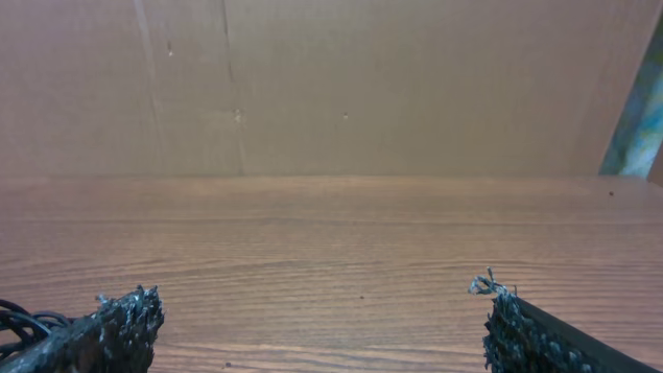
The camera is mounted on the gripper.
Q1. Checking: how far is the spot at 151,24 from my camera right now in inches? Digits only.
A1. 21

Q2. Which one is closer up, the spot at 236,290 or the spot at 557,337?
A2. spot at 557,337

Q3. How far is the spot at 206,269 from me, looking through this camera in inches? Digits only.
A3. 16

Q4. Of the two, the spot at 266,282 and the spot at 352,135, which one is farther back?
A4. spot at 352,135

